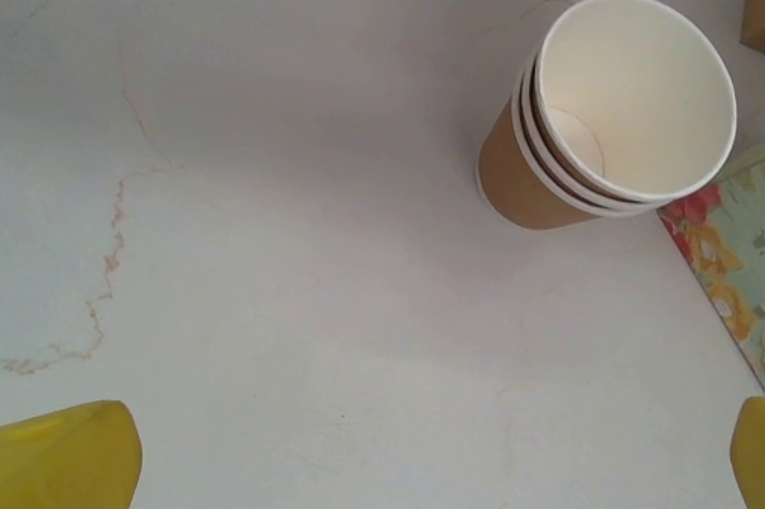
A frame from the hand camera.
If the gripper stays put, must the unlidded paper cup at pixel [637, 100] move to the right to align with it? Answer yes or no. no
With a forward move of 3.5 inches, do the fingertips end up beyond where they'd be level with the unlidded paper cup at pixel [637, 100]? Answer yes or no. no
